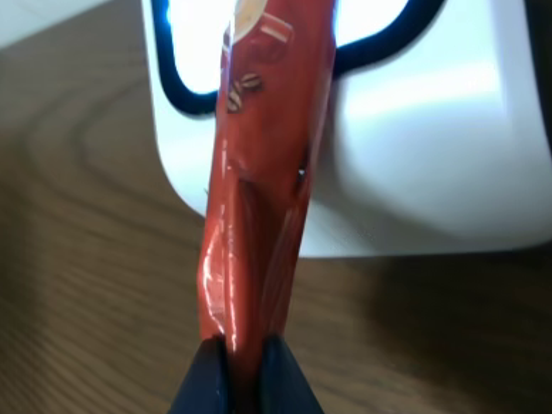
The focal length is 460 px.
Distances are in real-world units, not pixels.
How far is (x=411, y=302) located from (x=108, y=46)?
248 mm

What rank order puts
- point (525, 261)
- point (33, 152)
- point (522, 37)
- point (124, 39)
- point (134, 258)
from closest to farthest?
point (522, 37)
point (525, 261)
point (134, 258)
point (124, 39)
point (33, 152)

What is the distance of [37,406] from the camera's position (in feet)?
0.75

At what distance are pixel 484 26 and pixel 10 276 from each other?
0.997 feet

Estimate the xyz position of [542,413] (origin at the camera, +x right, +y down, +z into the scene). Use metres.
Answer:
(0.061, 0.048, 0.111)

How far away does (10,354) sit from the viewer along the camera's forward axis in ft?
0.85

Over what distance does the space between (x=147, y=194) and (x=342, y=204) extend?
0.14 metres

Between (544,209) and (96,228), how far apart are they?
20.8 cm

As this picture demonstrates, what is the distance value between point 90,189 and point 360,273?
17.3 centimetres

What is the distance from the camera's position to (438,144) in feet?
0.28

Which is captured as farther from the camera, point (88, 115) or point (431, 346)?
point (88, 115)

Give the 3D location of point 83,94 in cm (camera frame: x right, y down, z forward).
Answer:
(-12.6, -7.3, 29.1)

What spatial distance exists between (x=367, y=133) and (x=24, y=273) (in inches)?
10.31

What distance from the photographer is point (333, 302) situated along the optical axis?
0.15m

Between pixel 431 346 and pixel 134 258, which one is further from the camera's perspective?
pixel 134 258

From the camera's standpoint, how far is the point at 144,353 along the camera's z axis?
7.60 inches

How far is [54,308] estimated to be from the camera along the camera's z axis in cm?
24.5

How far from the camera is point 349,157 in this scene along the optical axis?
0.310 feet

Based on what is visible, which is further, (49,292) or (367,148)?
(49,292)

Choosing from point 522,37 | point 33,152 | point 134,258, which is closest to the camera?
point 522,37

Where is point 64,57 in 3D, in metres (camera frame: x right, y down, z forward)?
(-0.155, -0.110, 0.325)

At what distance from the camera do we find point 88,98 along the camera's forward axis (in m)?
0.28

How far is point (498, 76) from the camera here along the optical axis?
0.08m
